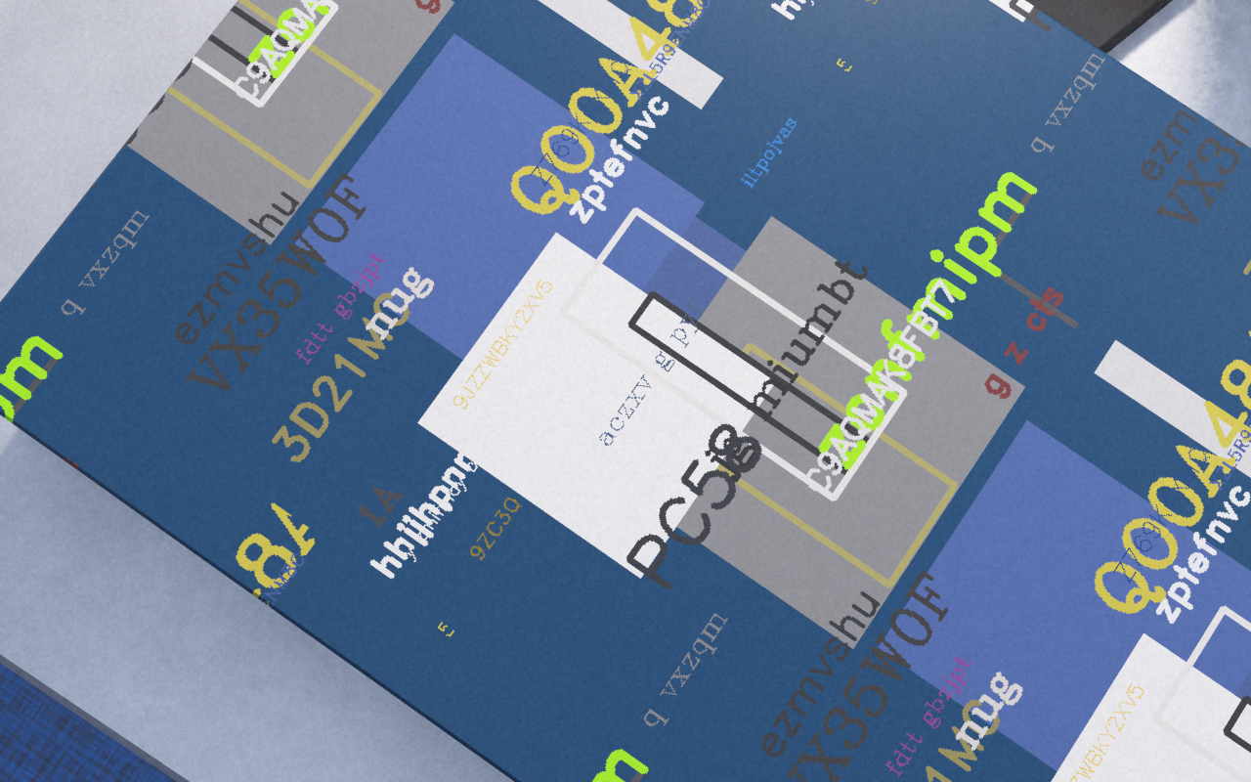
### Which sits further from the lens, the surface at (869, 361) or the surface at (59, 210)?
surface at (59, 210)

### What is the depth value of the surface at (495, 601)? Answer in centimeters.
33.3

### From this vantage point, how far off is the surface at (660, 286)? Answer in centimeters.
34.5

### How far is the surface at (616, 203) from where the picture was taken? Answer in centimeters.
34.8

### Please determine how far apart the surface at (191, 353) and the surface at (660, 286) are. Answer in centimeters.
10.0

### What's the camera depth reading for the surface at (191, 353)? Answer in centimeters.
33.9

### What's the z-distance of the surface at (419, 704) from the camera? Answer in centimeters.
32.9

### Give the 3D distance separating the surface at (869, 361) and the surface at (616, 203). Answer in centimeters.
6.4

